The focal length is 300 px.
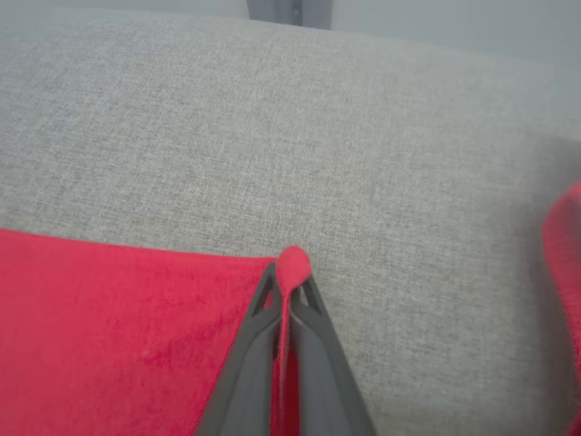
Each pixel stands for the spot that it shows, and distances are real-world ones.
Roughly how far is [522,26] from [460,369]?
0.446 m

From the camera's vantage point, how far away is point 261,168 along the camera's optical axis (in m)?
0.129

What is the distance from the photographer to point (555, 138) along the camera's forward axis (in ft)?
0.435

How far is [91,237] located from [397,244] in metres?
0.120

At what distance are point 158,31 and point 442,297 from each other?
0.673 ft

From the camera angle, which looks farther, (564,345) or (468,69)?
(468,69)

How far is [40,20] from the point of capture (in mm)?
197

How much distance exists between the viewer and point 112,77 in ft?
0.534

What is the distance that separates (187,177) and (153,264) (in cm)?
4.0

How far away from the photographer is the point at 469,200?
0.118 metres

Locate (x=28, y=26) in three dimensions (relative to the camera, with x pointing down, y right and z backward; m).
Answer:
(-0.127, -0.173, -0.194)

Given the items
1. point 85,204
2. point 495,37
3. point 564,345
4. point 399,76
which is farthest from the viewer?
point 495,37

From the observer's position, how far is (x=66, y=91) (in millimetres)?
160

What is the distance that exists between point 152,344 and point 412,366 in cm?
8.6

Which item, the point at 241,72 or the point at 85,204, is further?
the point at 241,72

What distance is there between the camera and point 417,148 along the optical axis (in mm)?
131

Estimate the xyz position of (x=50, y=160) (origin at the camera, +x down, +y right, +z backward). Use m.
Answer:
(-0.027, -0.113, -0.137)

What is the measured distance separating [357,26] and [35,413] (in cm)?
48.8

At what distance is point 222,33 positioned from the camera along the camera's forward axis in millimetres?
177

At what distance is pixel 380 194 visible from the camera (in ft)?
0.397

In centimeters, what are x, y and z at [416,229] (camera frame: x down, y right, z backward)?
(0.4, 4.7, -11.4)

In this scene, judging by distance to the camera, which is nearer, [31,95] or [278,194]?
[278,194]

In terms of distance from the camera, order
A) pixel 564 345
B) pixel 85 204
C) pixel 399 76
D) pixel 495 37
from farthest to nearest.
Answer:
pixel 495 37 → pixel 399 76 → pixel 85 204 → pixel 564 345
